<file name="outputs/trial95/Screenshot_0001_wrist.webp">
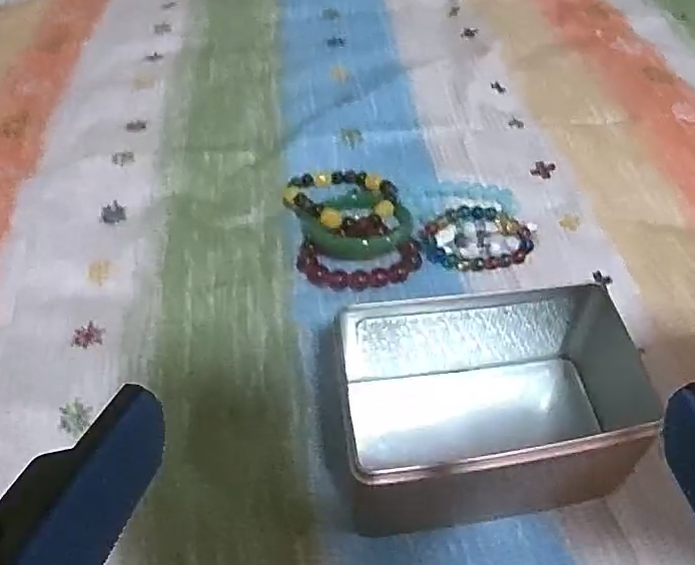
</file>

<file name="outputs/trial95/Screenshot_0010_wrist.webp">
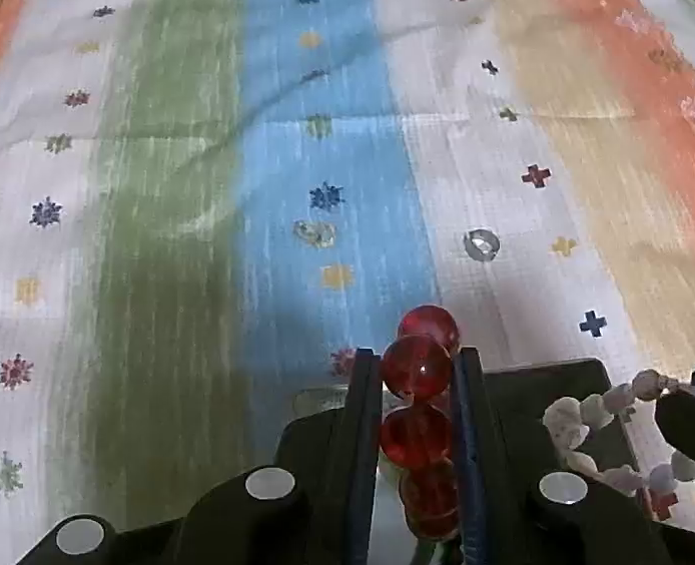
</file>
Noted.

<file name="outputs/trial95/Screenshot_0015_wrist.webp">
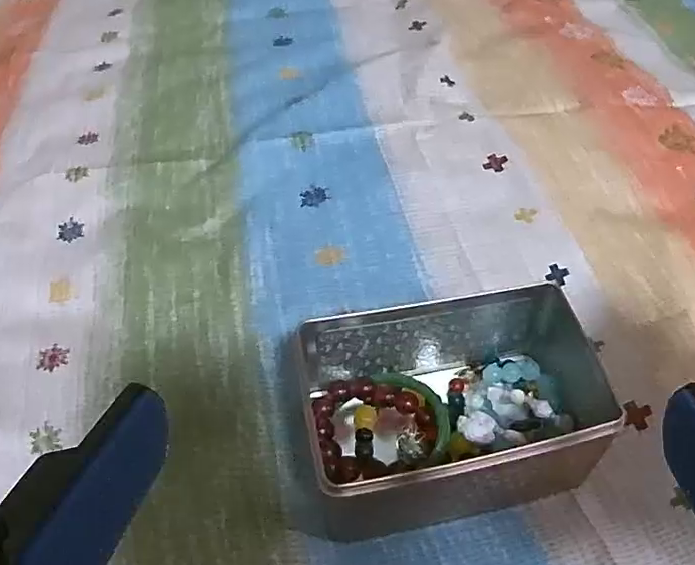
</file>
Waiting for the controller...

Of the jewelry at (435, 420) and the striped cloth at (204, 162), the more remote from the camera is the striped cloth.
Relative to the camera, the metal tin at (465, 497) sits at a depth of 0.267 meters.
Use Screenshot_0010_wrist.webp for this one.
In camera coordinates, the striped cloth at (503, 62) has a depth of 0.463 meters.
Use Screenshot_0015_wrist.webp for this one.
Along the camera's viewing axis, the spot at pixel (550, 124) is 0.492 meters out.
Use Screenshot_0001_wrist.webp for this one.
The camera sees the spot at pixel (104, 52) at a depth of 0.586 meters.
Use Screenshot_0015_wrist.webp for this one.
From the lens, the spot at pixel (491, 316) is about 0.320 meters away.
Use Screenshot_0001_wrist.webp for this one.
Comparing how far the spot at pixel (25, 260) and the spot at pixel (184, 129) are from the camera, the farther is the spot at pixel (184, 129).
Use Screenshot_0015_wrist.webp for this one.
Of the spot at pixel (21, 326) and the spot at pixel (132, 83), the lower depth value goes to the spot at pixel (21, 326).
